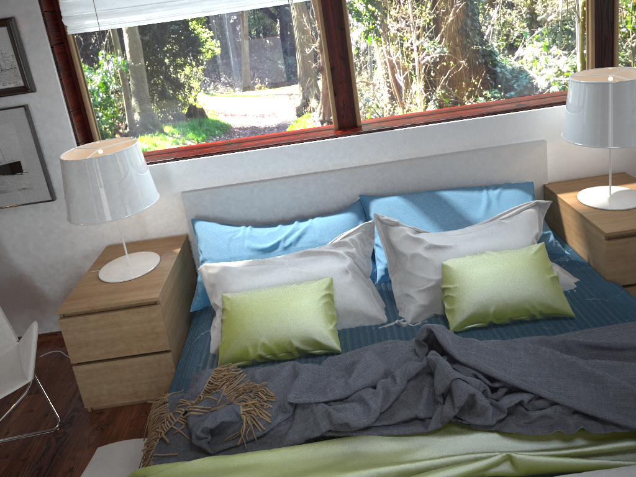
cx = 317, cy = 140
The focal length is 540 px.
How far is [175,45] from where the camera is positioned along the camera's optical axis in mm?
2732

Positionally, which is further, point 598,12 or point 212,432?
point 598,12

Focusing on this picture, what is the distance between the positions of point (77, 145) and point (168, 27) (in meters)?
0.75

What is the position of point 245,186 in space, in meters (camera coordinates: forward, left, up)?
(2.75, 0.37, -0.24)

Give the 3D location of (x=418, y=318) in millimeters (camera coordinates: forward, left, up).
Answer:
(2174, -405, -715)

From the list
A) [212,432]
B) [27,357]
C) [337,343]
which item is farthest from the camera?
[27,357]

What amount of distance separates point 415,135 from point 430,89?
0.89 feet

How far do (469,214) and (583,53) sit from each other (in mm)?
1059

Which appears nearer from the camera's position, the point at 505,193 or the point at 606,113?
the point at 606,113

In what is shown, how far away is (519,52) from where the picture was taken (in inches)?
110

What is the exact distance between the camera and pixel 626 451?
4.75 feet

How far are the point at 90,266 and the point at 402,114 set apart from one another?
1.84m

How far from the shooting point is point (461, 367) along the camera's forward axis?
5.46 feet

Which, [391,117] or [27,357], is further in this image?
[391,117]

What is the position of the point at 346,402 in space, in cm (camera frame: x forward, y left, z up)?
(167, -9, -81)

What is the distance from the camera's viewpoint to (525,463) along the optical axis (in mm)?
1418

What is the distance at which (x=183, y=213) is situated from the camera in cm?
282

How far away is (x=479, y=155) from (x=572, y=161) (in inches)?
20.0

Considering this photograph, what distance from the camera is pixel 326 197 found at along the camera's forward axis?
278 cm

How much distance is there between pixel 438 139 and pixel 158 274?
1.50 meters

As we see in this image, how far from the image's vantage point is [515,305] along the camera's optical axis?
6.68 ft

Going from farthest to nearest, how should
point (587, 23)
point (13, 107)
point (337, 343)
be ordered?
point (587, 23) > point (13, 107) > point (337, 343)

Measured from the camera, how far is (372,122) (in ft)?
9.41
